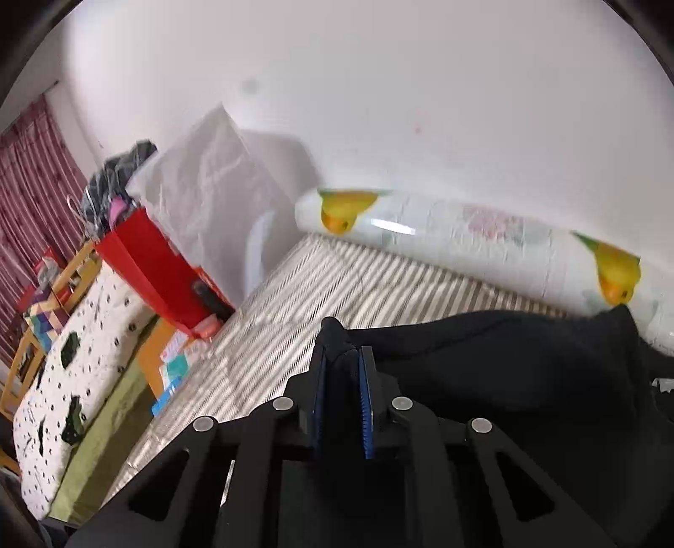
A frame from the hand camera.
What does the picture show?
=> A gripper pinches a black cloth or garment above a striped surface, with a printed roll and assorted household items behind it.
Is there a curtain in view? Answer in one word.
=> Yes
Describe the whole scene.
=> A black two-fingered gripper holds up part of a black cloth or garment in a room with white walls. Behind it are a striped surface, a long white roll with yellow fruit-like prints, a white bag and a bright red item. On the left are a spotted white fabric, some wooden furniture and a reddish patterned curtain.
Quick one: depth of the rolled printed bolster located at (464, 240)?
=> 17.6 centimetres
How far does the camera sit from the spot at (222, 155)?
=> 21.9 centimetres
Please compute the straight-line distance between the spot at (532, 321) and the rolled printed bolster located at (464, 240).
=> 7.7 centimetres
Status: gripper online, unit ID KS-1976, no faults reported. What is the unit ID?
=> KS-1976
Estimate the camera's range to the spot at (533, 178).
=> 14.8 centimetres
